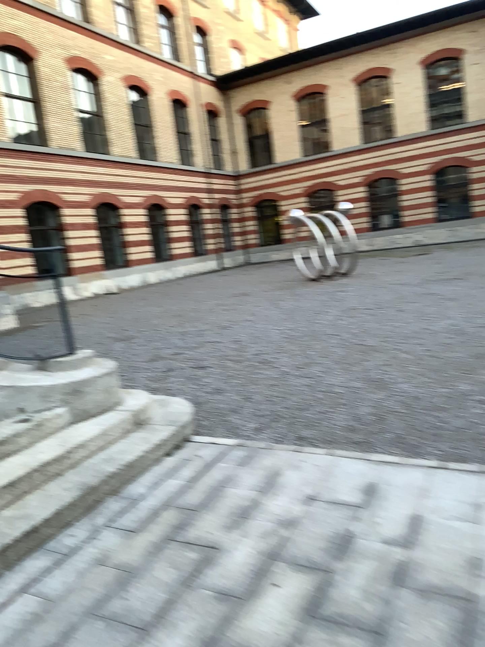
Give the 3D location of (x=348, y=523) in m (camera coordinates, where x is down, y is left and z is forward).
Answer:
(1.08, -0.56, 2.81)

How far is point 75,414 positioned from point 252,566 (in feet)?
6.48

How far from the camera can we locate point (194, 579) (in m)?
2.49

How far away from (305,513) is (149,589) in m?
0.94

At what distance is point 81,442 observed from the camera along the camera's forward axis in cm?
362

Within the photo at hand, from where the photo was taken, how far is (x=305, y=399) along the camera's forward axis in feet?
16.0

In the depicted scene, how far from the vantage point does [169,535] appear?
288cm

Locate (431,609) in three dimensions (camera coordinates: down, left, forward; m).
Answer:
(1.17, -0.76, 2.15)

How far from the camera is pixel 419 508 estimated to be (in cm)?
289

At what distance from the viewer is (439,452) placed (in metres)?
3.58

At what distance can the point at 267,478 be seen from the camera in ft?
11.2

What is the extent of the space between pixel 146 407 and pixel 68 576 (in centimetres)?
179

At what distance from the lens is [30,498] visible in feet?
10.3

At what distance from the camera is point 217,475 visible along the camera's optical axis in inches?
139

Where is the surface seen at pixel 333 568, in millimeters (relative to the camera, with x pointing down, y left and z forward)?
(1153, -421, 2451)

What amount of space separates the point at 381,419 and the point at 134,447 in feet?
6.37
